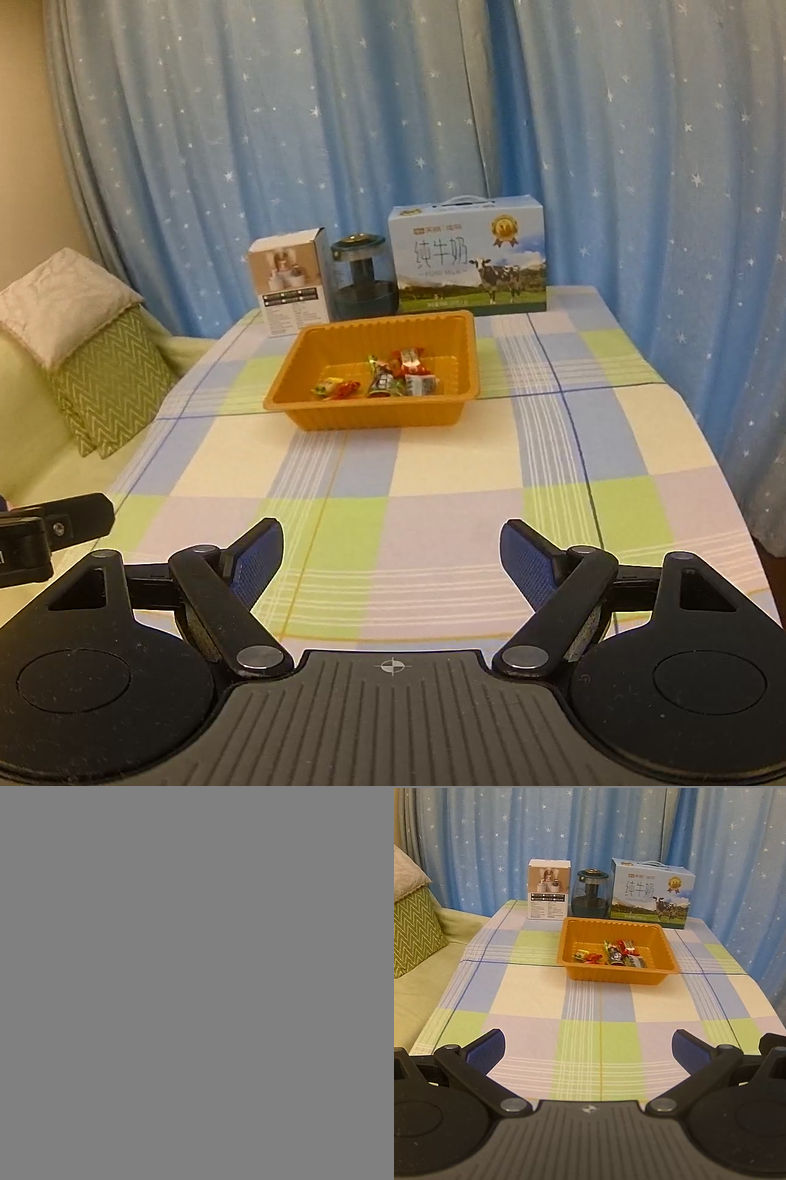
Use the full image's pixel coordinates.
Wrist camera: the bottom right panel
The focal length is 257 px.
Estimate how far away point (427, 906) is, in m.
1.145
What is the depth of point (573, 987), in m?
0.573
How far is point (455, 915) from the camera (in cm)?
125.7
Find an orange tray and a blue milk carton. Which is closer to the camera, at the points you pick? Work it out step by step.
Orange tray: pixel (668, 968), depth ≈ 58.9 cm
Blue milk carton: pixel (652, 893), depth ≈ 80.1 cm
Compare the depths: 58.9 < 80.1
Closer to the camera: orange tray
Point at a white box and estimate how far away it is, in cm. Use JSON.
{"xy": [549, 893], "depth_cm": 79.2}
